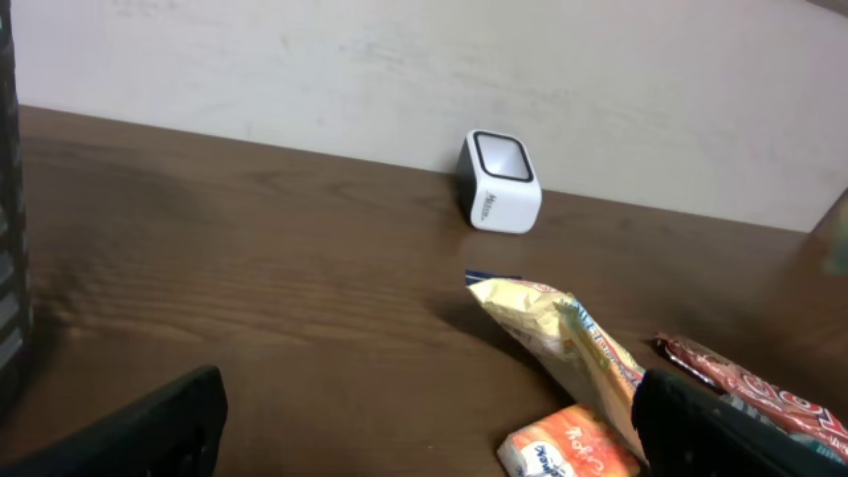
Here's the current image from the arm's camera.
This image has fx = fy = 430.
### For the red snack bar @ column 799, row 416, give the up-or-down offset from the gripper's boresight in the wrist image. [mm]
220 millimetres down.

### Must the end effector translate rightward to align with the red snack bar @ column 799, row 416?
Yes.

### How far forward must the end effector still travel before its fingertips come level with the red snack bar @ column 799, row 416 in mm?
Roughly 186 millimetres.

